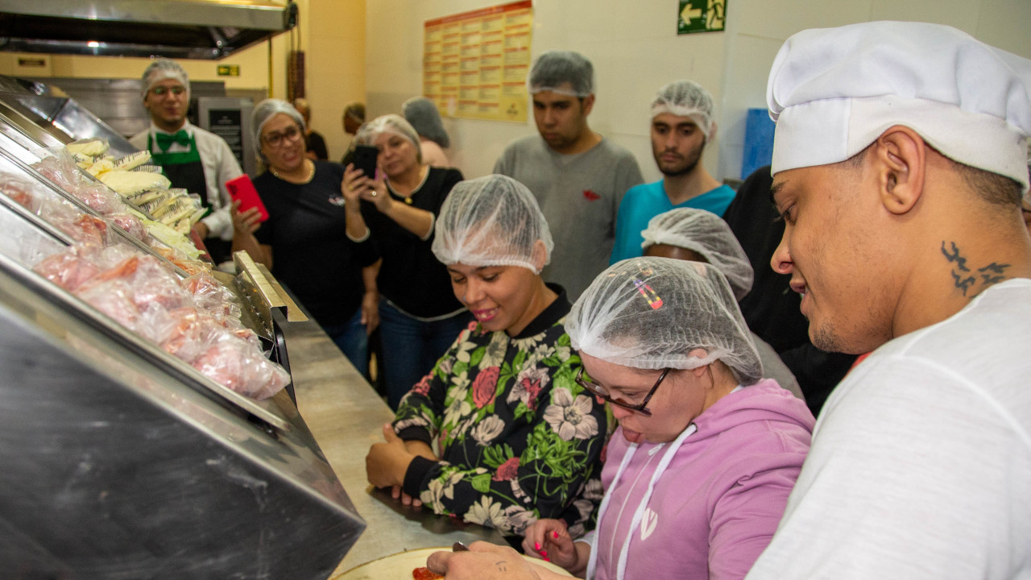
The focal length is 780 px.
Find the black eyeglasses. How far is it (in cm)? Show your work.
Position in the image: (615, 400)
Opposite edges: (577, 383), (651, 396)
Apparent span = sqrt((651 - 577)^2 + (396 - 383)^2) = 75 px
Actual span ≈ 10.1 cm
Depth = focal length * actual span / apparent span = 780 * 10.1 / 75 = 105.0 cm
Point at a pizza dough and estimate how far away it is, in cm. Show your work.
Position in the image: (408, 565)
Opposite edges: (330, 579), (571, 575)
Apparent span = sqrt((571 - 330)^2 + (579 - 575)^2) = 241 px
Actual span ≈ 30.7 cm
Depth = focal length * actual span / apparent span = 780 * 30.7 / 241 = 99.4 cm
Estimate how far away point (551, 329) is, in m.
1.304
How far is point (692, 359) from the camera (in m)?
0.976
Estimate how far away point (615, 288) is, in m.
1.002
